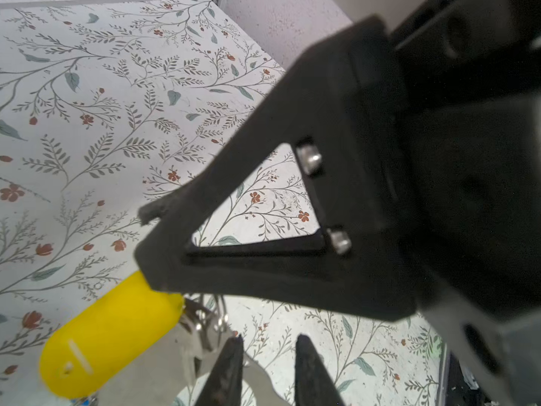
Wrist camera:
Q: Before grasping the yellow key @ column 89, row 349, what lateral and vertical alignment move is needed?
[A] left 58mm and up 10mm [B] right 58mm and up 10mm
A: [A] left 58mm and up 10mm
